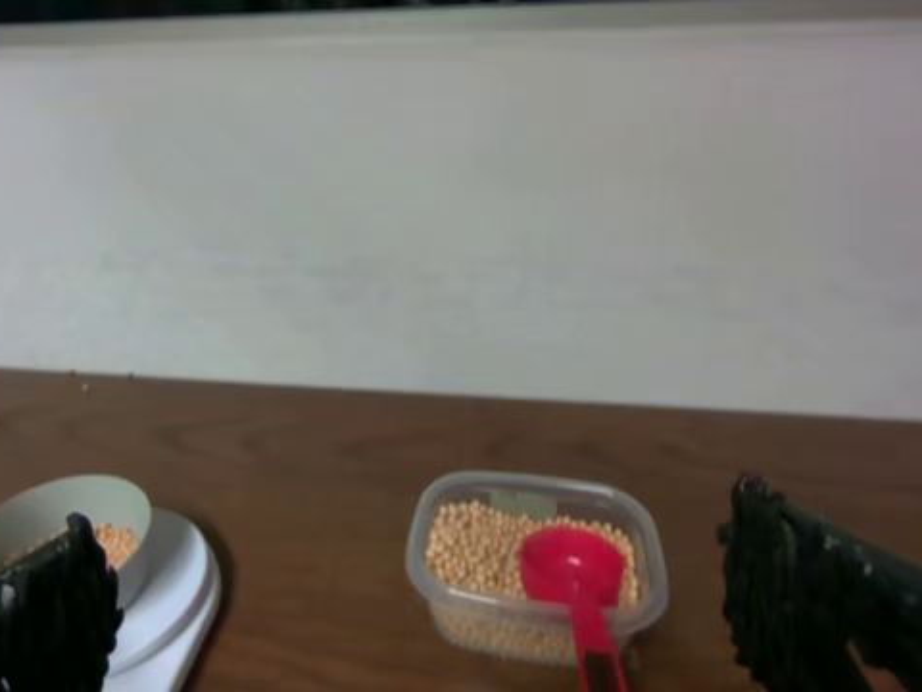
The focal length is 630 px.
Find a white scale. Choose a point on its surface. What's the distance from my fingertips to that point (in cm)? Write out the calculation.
Where the fingertips would meet: pixel (396, 571), depth ~ 9.5 cm
White scale: pixel (169, 614), depth ~ 40.0 cm
Ahead = object depth - fingertip depth = 40.0 - 9.5 = 30.5 cm
Right of the fingertips ~ -14.7 cm
Down from the fingertips ~ 14.0 cm
Total distance = sqrt(ahead**2 + right**2 + down**2) = sqrt(30.5**2 + (-14.7)**2 + 14.0**2) = 36.6 cm
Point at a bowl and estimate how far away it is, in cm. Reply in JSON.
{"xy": [106, 498], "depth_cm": 45.2}
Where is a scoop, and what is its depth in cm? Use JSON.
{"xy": [571, 566], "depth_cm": 41.3}
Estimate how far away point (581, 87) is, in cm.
53.5
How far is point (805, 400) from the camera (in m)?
0.64
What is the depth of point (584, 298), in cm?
61.8
